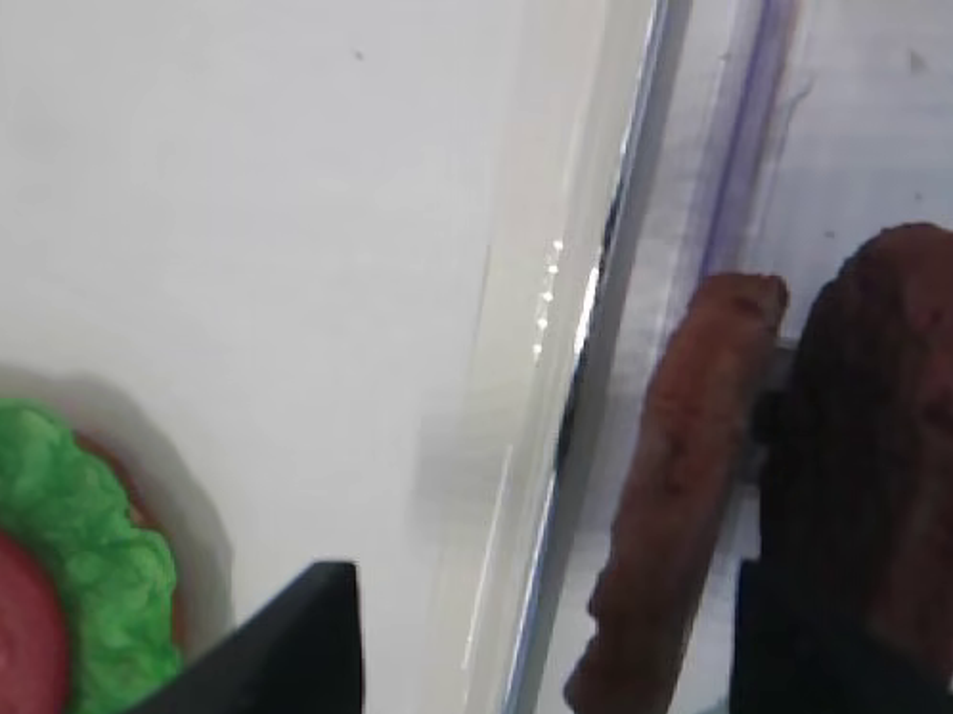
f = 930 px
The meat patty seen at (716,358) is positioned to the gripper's right.
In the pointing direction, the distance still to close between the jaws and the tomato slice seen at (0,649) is 6.8 centimetres.
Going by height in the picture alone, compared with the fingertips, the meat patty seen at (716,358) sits higher.
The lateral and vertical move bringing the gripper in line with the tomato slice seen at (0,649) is 11.7 centimetres left and 5.1 centimetres down.
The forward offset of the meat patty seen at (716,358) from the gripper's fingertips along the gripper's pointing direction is 3.4 centimetres.
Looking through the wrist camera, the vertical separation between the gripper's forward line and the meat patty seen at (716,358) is 2.5 centimetres up.
